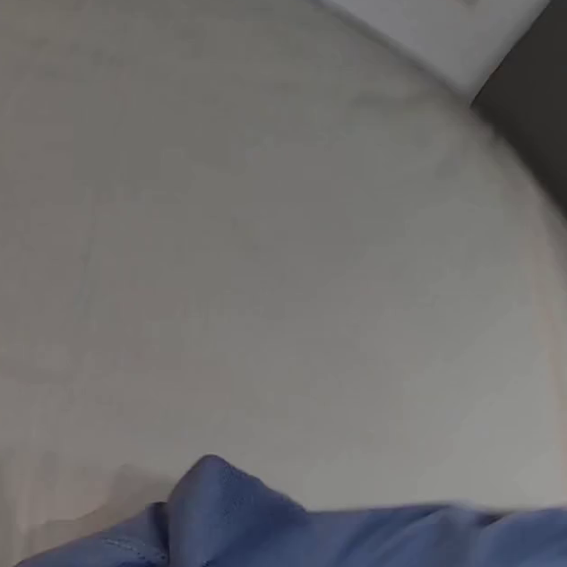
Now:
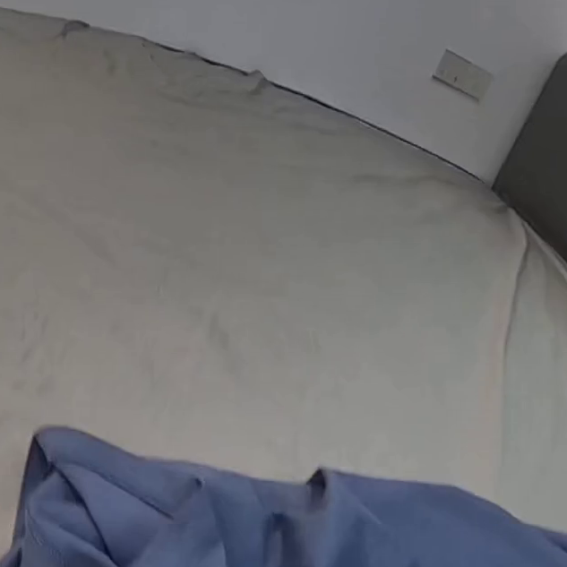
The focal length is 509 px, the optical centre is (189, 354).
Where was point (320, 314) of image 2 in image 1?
[351, 469]
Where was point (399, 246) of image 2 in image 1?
[426, 233]
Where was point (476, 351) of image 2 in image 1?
[541, 445]
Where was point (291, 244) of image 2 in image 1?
[284, 265]
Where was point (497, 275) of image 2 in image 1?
[526, 263]
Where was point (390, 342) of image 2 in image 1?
[453, 491]
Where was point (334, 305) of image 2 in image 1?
[371, 429]
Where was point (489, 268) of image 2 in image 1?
[516, 250]
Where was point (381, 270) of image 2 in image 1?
[418, 300]
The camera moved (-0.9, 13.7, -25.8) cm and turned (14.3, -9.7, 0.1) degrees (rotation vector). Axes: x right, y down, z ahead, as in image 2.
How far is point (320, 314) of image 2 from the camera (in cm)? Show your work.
Match in image 1: (351, 469)
Lens distortion: too large to triangulate
Estimated depth ≈ 44.1 cm
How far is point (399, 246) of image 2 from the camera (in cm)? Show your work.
Match in image 1: (426, 233)
Lens distortion: too large to triangulate
Estimated depth ≈ 63.3 cm
